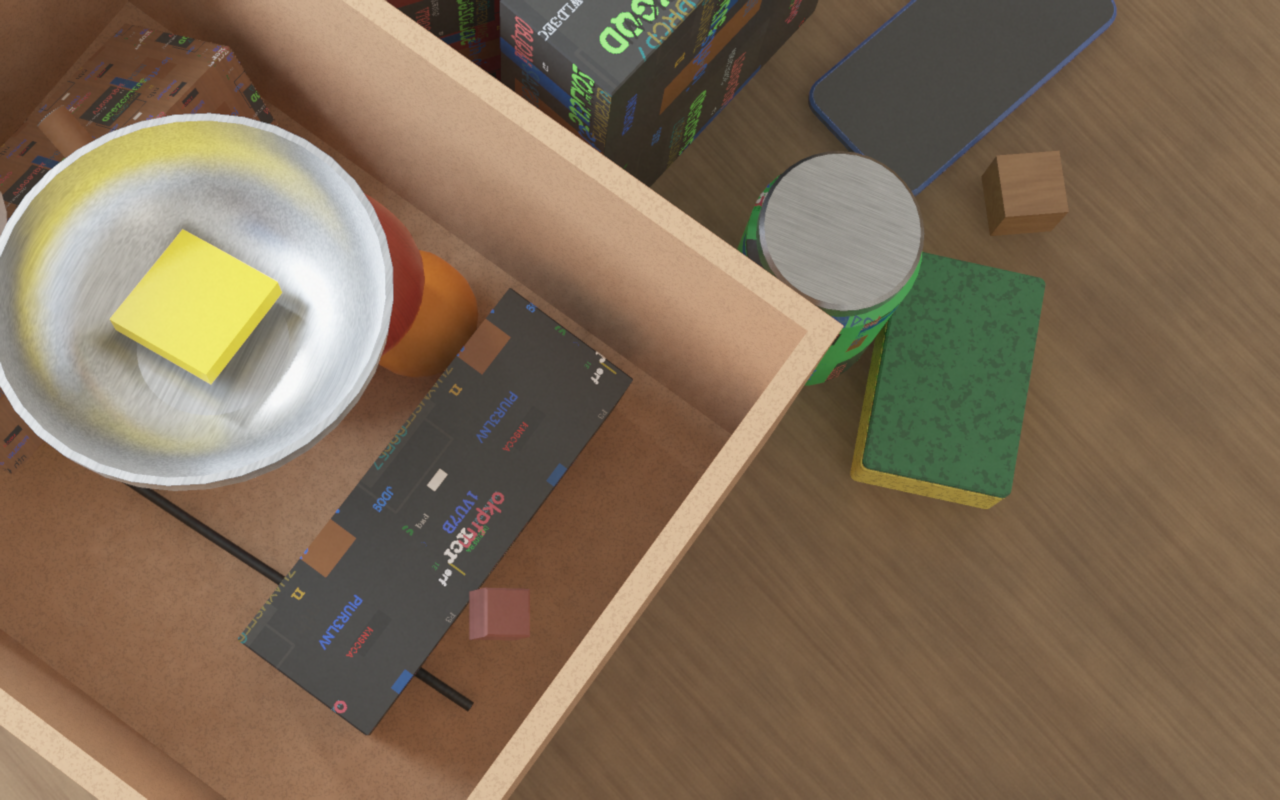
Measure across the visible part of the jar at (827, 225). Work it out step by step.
Real size ≈ 8.3 cm
Opposite edges: (796, 163), (879, 330)
Size in the image = sqrt((879 - 796)^2 + (330 - 163)^2) = 186 px
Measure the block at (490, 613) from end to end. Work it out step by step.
Real size ≈ 2.6 cm
Opposite edges: (469, 613), (529, 613)
Size in the image = 529 - 469 = 60 px
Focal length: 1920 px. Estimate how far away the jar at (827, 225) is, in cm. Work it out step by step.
Depth = focal length * real size / size in the image = 1920 * 8.3 / 186 = 85.7 cm
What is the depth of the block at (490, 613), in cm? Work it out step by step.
Depth = focal length * real size / size in the image = 1920 * 2.6 / 60 = 83.2 cm
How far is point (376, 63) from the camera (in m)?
0.788
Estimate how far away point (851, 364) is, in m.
0.937
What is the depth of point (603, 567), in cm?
92.3
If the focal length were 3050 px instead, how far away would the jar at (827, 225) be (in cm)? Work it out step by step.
Depth = focal length * real size / size in the image = 3050 * 8.3 / 186 = 136.1 cm
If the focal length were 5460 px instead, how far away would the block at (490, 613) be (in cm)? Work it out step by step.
Depth = focal length * real size / size in the image = 5460 * 2.6 / 60 = 236.6 cm
